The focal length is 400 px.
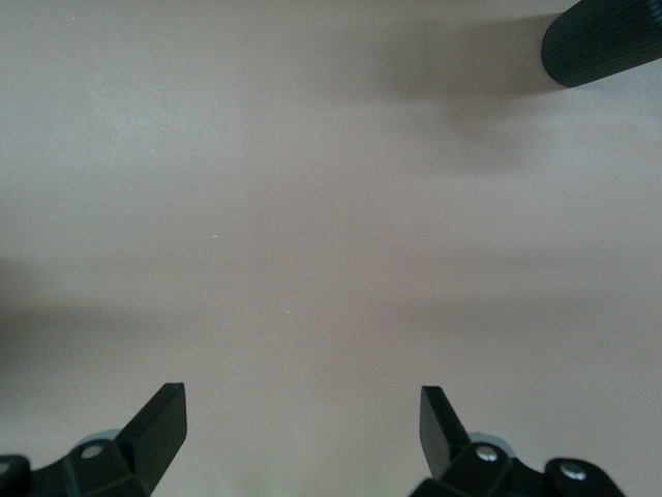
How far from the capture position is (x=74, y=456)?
0.359ft

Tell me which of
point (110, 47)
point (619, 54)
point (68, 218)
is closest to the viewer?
point (619, 54)

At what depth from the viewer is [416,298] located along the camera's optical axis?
598 mm

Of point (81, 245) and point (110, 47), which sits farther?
point (81, 245)

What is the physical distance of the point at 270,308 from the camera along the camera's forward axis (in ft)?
1.967

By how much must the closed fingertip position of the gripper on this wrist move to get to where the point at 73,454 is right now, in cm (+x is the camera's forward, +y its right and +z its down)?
(-5.2, -6.2, -0.2)

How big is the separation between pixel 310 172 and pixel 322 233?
88mm

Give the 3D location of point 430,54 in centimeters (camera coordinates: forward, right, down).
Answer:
(53.2, 13.0, -26.1)

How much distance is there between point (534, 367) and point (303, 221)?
42.4 centimetres

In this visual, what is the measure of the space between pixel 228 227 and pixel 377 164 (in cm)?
23.0

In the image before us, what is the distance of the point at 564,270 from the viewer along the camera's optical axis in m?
0.591

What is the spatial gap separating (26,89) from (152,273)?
0.972 feet

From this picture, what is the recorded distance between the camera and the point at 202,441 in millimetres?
643

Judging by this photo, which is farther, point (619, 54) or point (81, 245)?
point (81, 245)

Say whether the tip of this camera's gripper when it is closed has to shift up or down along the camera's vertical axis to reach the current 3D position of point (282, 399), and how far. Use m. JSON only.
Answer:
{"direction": "down", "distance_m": 0.175}

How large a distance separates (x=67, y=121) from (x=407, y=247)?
1.653ft

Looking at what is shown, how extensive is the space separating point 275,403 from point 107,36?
0.573 metres

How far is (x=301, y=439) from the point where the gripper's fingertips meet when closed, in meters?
0.541

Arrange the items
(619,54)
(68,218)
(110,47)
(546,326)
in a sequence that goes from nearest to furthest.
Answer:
(619,54) < (110,47) < (68,218) < (546,326)

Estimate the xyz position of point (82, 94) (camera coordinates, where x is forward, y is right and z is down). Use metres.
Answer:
(0.537, -0.341, -0.211)

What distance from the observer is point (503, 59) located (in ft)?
1.751

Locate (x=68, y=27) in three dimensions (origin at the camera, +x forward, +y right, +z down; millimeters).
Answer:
(521, -348, -292)

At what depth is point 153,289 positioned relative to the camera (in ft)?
1.942

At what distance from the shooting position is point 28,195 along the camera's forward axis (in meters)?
0.563

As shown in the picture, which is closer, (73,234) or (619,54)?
(619,54)

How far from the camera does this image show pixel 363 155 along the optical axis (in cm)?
55.7

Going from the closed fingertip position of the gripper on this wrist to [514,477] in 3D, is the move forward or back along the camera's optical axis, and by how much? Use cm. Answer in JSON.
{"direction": "back", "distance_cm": 6.4}
